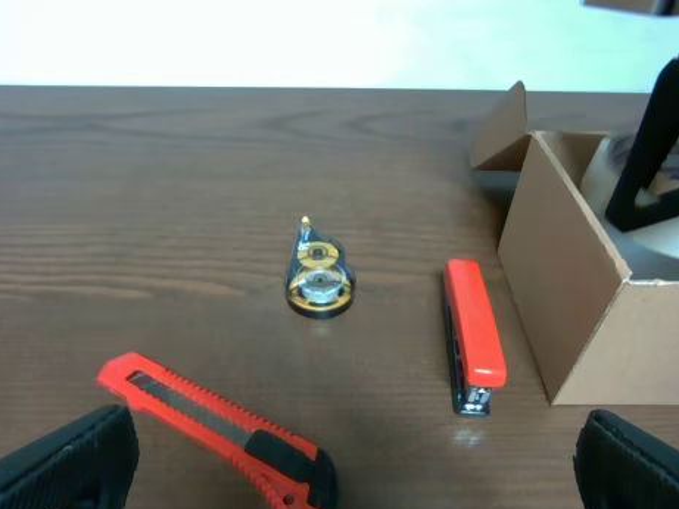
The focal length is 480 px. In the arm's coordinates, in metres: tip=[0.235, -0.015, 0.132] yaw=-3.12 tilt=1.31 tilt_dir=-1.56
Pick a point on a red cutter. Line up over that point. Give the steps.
Red cutter: at (280, 461)
Spot straight below the gripper: below the picture
Gap right in the picture ≈ -0.029 m
Gap up in the picture ≈ 0.059 m
Picture right, in the arm's axes = (cos(yaw), sin(yaw)) = (cos(-3.12), sin(-3.12)) = (-1.000, -0.022)
Picture up, in the arm's axes = (-sin(yaw), cos(yaw)) = (0.022, -1.000)
Move = gap right · picture right + gap up · picture up = -0.029 · (-1.000, -0.022) + 0.059 · (0.022, -1.000) = (0.030, -0.058) m
Goal = tip + move = (0.235, -0.015) + (0.030, -0.058) = (0.265, -0.073) m
Length of the move = √(0.030² + (-0.058)²) = 0.065 m
Lined up before the move (within 0.02 m)? 0.065 ≥ 0.02, so no
